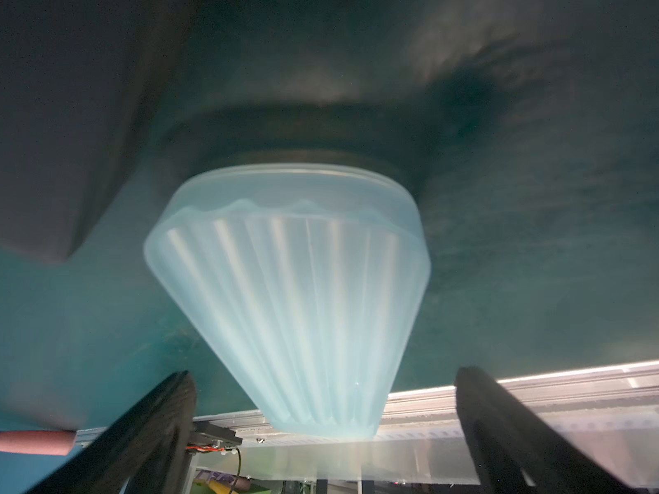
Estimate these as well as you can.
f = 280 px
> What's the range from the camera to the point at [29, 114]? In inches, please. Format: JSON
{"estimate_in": 1.6}
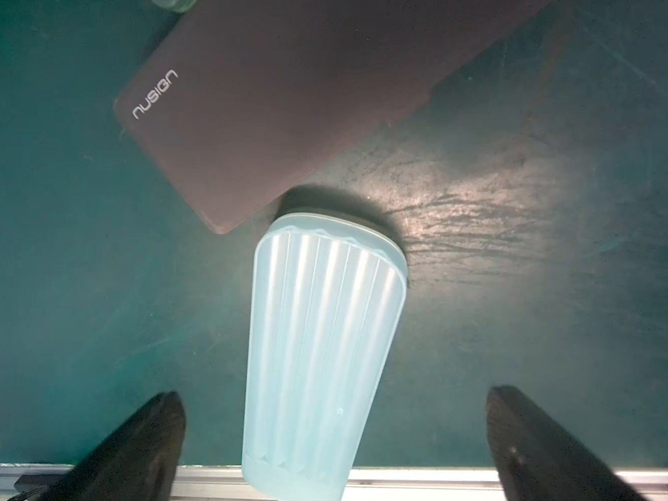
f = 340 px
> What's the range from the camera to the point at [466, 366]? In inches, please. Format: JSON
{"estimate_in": 7.7}
